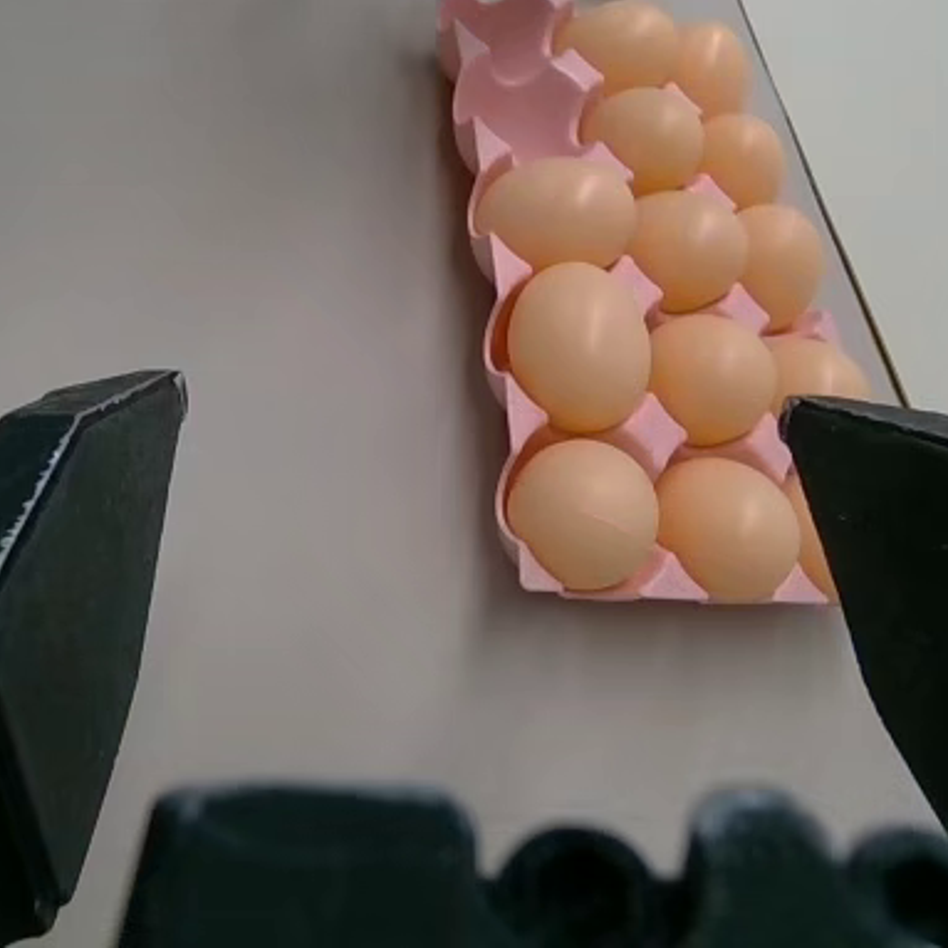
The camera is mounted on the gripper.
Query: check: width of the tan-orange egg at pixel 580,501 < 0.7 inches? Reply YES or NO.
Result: NO.
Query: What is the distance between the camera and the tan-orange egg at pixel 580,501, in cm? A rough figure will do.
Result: ~24 centimeters.
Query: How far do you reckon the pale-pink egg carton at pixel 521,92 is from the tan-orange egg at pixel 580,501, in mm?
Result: ~154 millimeters.
